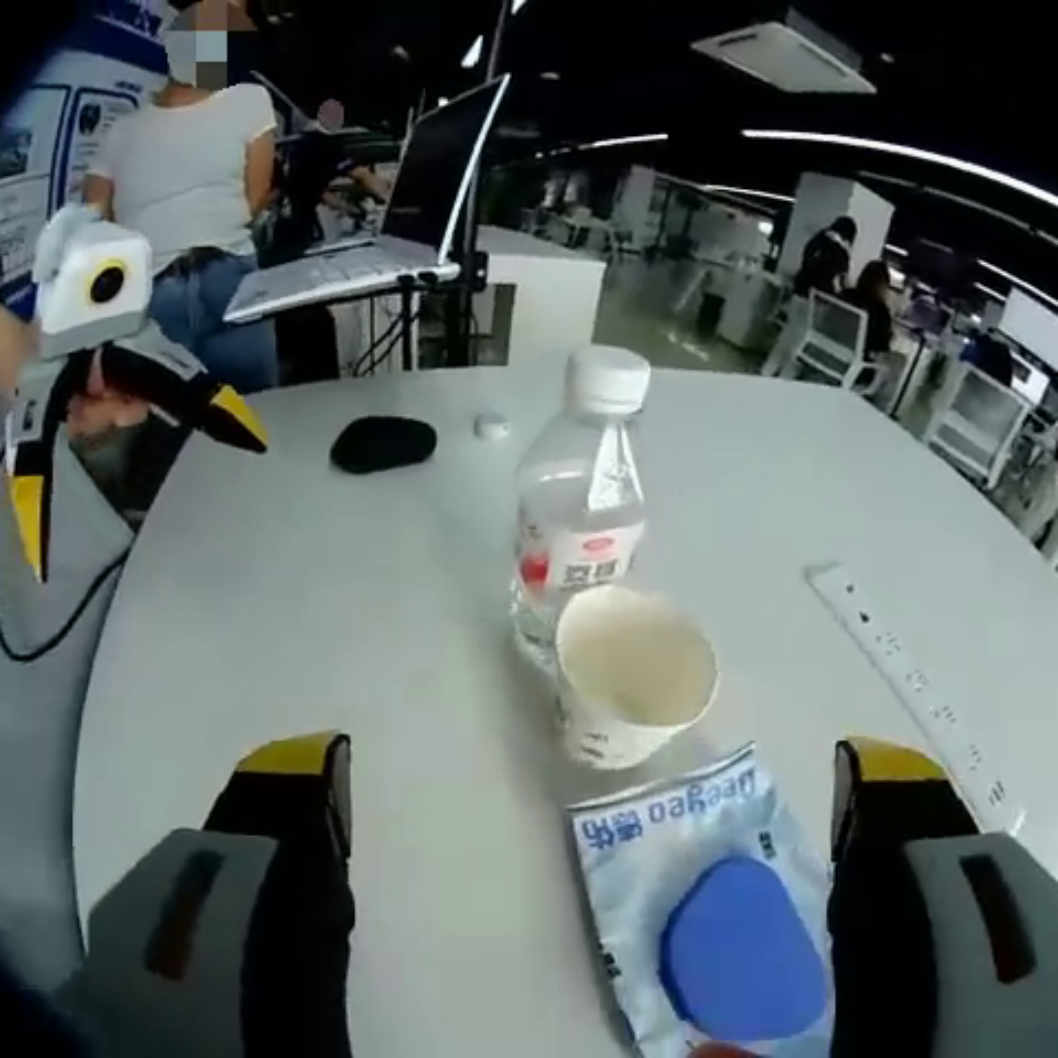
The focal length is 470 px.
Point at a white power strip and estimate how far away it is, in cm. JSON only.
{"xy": [840, 589], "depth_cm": 35.3}
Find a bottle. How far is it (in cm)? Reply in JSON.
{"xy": [576, 479], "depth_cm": 18.2}
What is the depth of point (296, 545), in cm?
30.0
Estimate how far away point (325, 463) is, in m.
0.381
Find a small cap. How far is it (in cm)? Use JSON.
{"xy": [605, 375], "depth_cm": 16.0}
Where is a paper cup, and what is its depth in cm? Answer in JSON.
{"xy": [640, 673], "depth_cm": 21.2}
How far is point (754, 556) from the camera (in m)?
0.370
